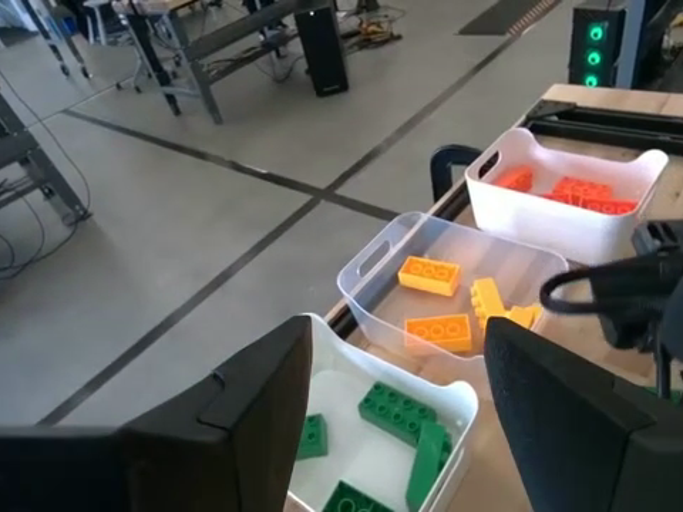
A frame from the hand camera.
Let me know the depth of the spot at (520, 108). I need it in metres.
Maybe 2.614 metres.

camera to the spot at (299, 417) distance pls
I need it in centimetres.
9.2 centimetres from the camera.

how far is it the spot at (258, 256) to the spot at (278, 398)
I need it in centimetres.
~210.0 centimetres

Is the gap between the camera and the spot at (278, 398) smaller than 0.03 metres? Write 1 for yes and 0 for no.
0

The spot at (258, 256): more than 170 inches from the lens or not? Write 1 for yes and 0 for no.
0

